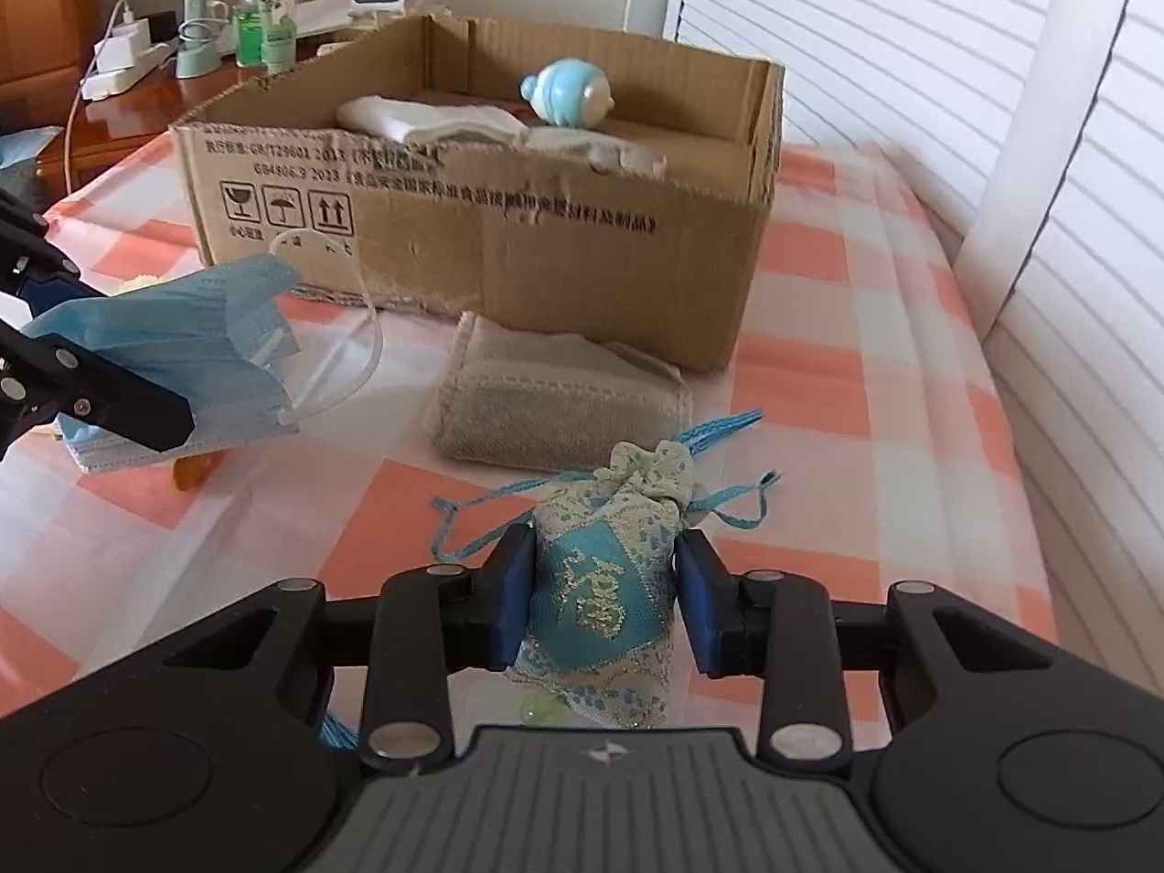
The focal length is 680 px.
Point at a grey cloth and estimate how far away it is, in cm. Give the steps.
Pixel: (520, 399)
Endpoints: (441, 381), (681, 430)
Apparent size = sqrt((681 - 441)^2 + (430 - 381)^2) = 245 px
Actual size ≈ 8.4 cm
Depth = focal length * actual size / apparent size = 680 * 8.4 / 245 = 23.3 cm
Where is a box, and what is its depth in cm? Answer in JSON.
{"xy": [540, 243], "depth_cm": 23.3}
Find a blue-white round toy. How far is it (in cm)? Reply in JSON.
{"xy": [571, 90], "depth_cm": 37.1}
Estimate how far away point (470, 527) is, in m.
0.201
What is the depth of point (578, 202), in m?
0.220
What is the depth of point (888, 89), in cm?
47.9
